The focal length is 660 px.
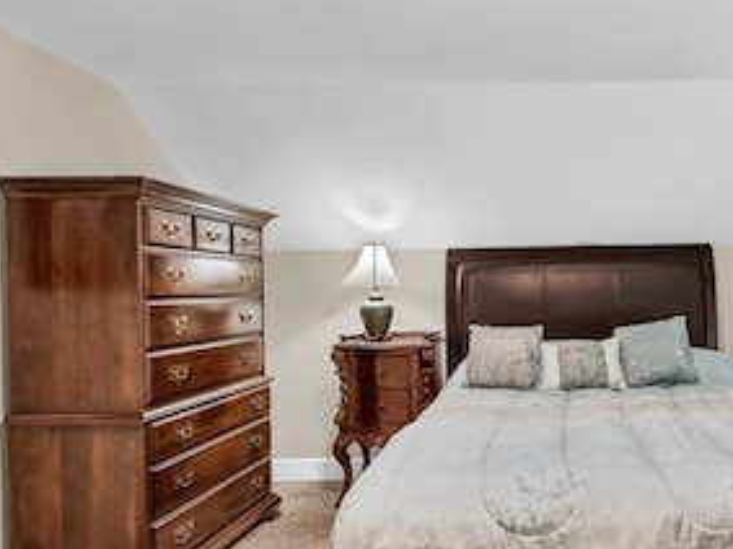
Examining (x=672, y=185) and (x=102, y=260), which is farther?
(x=672, y=185)

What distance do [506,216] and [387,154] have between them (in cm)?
80

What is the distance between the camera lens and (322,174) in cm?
410

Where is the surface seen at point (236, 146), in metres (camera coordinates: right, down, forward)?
(-0.64, -0.71, 4.06)

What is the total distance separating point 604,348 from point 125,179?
7.65 feet

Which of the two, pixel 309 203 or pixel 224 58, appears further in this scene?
pixel 309 203

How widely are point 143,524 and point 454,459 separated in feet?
4.36

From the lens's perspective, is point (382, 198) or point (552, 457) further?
point (382, 198)

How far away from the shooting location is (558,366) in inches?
133

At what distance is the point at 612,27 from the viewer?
8.02 feet

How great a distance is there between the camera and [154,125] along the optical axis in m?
4.04

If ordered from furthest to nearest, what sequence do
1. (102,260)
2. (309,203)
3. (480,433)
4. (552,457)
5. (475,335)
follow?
(309,203), (475,335), (102,260), (480,433), (552,457)

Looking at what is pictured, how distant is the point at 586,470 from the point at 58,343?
2.06m

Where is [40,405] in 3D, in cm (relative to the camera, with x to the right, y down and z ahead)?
(-115, 50, 292)

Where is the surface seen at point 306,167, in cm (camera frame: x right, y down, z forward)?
(-27, -61, 407)

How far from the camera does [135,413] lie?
9.20ft

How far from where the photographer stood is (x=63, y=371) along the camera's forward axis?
2.90 metres

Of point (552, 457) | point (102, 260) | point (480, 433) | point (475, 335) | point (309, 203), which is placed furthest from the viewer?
point (309, 203)

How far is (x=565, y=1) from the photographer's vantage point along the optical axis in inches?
89.3

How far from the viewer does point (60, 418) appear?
2.88 m

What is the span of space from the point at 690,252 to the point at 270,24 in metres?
2.69

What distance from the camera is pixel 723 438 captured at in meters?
2.01

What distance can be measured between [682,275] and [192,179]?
118 inches
